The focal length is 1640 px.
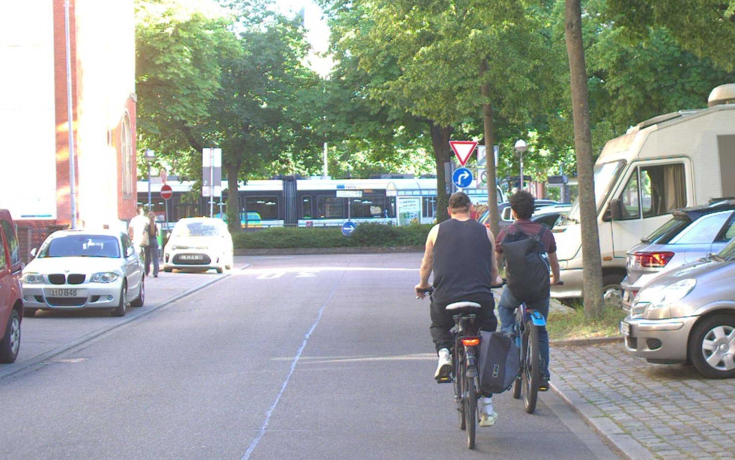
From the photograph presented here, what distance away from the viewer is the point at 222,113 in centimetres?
5860

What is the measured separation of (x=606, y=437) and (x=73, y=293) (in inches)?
621

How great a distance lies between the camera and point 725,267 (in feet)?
49.0

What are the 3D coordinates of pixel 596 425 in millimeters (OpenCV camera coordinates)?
(1771, 1505, 12682)

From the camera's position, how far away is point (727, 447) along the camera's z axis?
10.8m

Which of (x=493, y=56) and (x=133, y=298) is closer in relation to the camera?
(x=133, y=298)

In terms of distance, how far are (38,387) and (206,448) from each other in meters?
5.51

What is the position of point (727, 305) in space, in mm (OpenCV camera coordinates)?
(3146, 661, 14307)

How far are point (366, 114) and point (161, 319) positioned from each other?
37.2 m

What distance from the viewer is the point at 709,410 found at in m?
12.9

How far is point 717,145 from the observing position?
21312mm

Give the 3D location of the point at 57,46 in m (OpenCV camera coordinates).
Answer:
(-8.28, -4.87, 44.01)

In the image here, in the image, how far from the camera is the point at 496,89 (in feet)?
116

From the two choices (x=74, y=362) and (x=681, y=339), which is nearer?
(x=681, y=339)

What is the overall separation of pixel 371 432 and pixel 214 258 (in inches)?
1258

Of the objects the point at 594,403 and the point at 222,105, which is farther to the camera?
the point at 222,105

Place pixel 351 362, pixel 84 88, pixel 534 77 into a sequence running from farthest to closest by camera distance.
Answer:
1. pixel 84 88
2. pixel 534 77
3. pixel 351 362

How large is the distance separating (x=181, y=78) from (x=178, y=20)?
9.63 feet

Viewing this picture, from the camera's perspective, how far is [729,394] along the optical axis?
45.2 feet

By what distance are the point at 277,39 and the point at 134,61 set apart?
1407 cm

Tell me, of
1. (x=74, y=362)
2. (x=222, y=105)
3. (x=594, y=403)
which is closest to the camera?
(x=594, y=403)

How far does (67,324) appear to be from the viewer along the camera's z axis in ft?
83.7

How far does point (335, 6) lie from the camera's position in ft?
221
